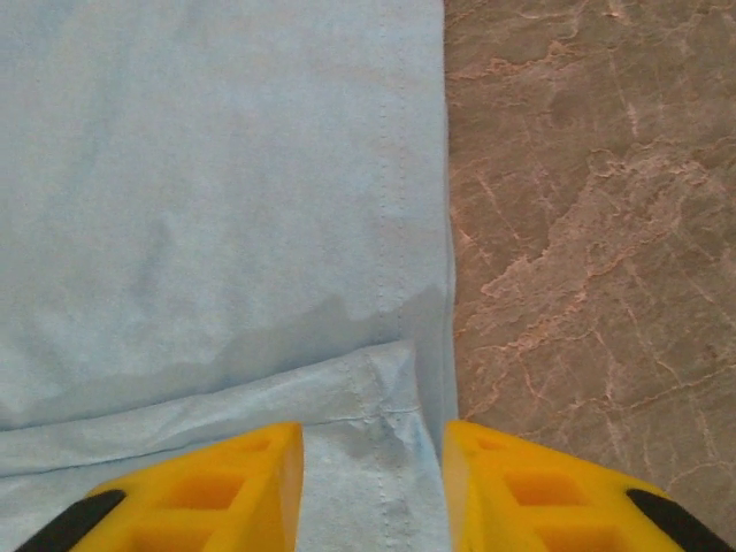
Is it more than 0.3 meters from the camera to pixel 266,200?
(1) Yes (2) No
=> 2
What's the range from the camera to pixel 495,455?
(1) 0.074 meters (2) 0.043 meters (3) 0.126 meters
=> 1
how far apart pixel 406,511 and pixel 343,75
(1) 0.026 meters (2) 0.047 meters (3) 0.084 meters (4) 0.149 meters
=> 4
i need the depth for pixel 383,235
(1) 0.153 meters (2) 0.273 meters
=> 1
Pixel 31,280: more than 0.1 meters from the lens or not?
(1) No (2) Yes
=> 2
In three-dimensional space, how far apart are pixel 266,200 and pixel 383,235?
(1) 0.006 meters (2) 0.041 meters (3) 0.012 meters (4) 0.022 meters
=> 2
